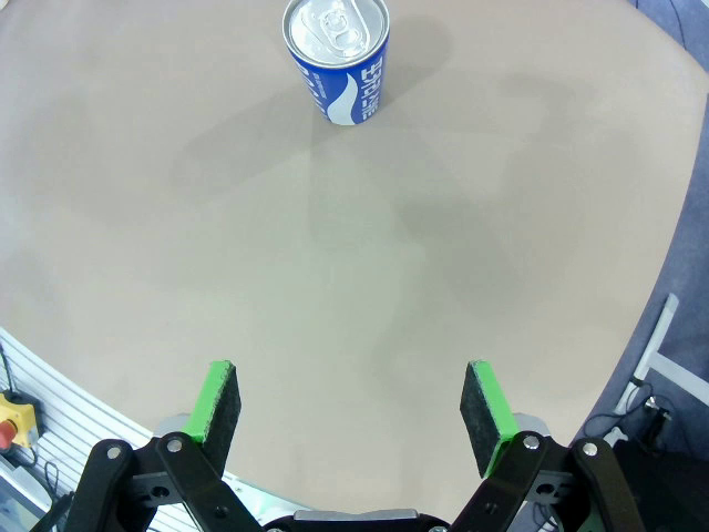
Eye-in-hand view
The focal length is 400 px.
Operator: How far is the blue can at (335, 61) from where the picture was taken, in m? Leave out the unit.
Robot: 0.180
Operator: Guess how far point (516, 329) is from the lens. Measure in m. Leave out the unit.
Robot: 0.335
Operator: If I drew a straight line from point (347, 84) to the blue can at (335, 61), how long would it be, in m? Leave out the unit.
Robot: 0.027
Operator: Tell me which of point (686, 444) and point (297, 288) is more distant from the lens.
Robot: point (686, 444)
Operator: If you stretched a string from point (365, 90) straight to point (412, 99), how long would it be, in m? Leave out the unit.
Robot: 0.094
